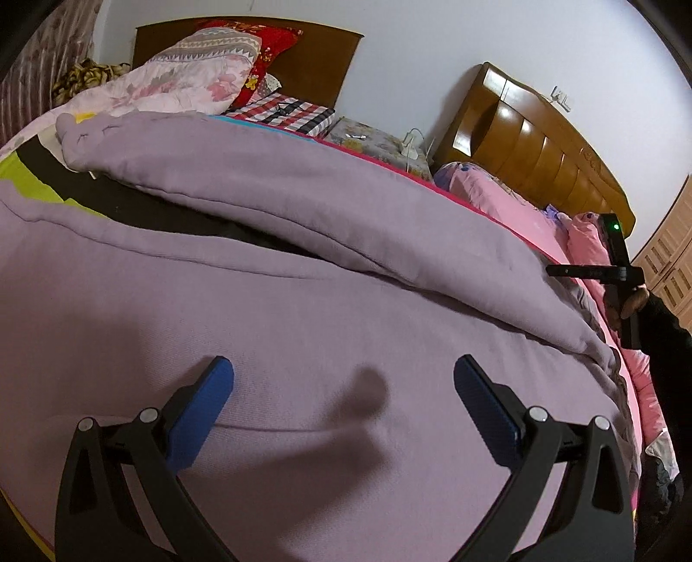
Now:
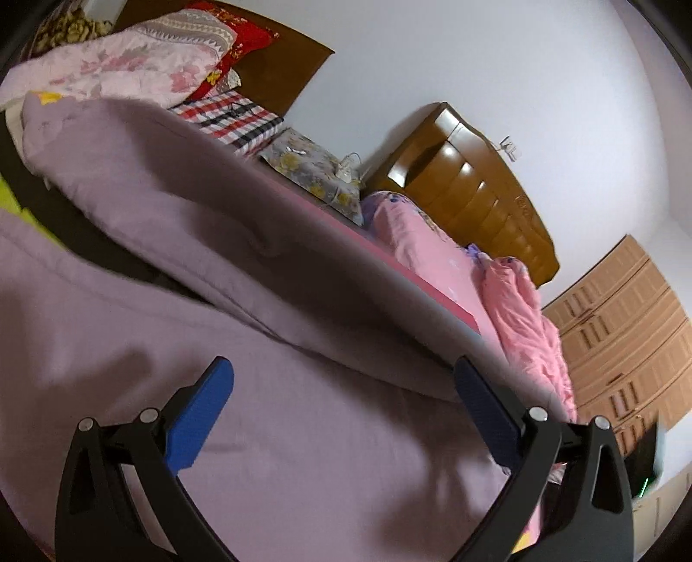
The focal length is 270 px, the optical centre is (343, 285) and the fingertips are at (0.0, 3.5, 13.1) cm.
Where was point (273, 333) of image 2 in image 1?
[381, 267]
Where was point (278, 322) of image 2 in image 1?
[385, 251]
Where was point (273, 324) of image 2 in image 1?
[378, 254]
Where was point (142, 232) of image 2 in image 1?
[204, 187]
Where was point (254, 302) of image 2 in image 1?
[352, 232]
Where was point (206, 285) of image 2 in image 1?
[287, 222]
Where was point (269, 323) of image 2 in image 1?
[373, 253]
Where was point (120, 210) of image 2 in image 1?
[175, 173]
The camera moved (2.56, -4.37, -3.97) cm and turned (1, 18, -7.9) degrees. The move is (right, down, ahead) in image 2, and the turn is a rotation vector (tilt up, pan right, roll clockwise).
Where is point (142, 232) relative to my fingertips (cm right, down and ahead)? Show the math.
Same point in image 1: (204, 187)
Lens distortion: too large to triangulate
Depth ≈ 17.3 cm
Right of the camera ≈ -16.5 cm
Down from the camera ≈ -4.4 cm
Offset = (right, down, depth) - fingertips = (-16.5, -4.4, 17.3) - (0.0, 3.5, 13.1) = (-16.5, -7.9, 4.2) cm
If I closed now, would that point be between the fingertips? no
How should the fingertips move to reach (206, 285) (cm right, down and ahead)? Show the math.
Same point in image 1: (287, 222)
Lens distortion: small
Corrected for the turn = (287, 222) rotated by (-1, -18, 7.9) degrees = (200, 205)
Shift in y = 205 - 285 = -80 px
Pixels from centre = 205 - 285 = -80 px
Depth = (focal length × move down - pixels from centre × move ahead) / shift = (270 × (-4.37) - (-80) × (-3.97)) / (-80) = (-1179.9 - 317.6) / (-80) = -1497.5 / (-80) = 18.7 cm
Right of the camera ≈ -10.4 cm
Down from the camera ≈ 0.0 cm
Offset = (right, down, depth) - fingertips = (-10.4, 0.0, 18.7) - (0.0, 3.5, 13.1) = (-10.4, -3.5, 5.6) cm
If I closed now, would that point be between the fingertips? no
